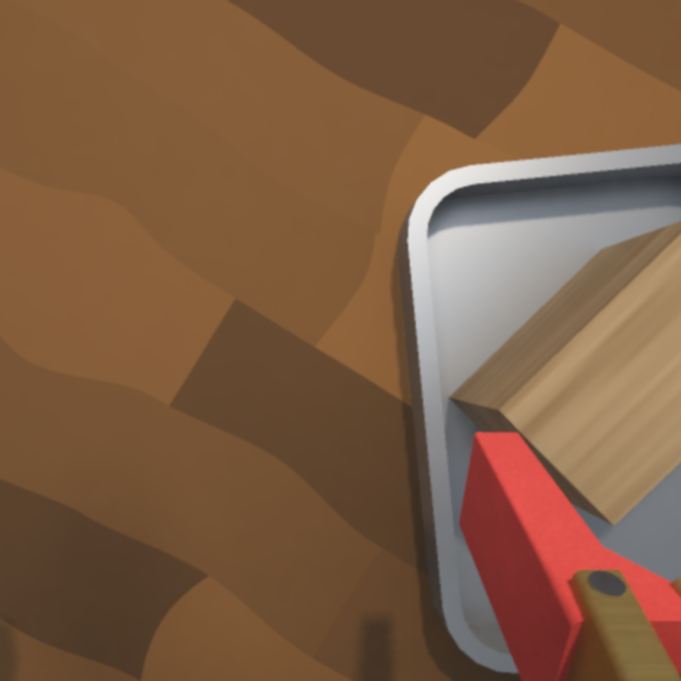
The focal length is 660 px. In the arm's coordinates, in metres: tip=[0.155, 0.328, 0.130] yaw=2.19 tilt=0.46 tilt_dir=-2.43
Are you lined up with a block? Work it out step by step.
Block: at (620, 366)
Spot straight below the gripper: (245, 428)
Offset right in the picture ≈ 0.097 m
Offset up in the picture ≈ 0.023 m
Picture right, in the arm's axes = (cos(yaw), sin(yaw)) = (cos(2.19), sin(2.19)) = (-0.580, 0.814)
Picture up, in the arm's axes = (-sin(yaw), cos(yaw)) = (-0.814, -0.580)
Move = offset right * picture right + offset up * picture up = 0.097 * (-0.580, 0.814) + 0.023 * (-0.814, -0.580) = (-0.075, 0.066) m
New position = tip + move = (0.155, 0.328) + (-0.075, 0.066) = (0.080, 0.394) m
Distance to move = sqrt((-0.075)^2 + 0.066^2) = 0.100 m
Lined up (within 0.02 m)? 0.100 >= 0.02, so no
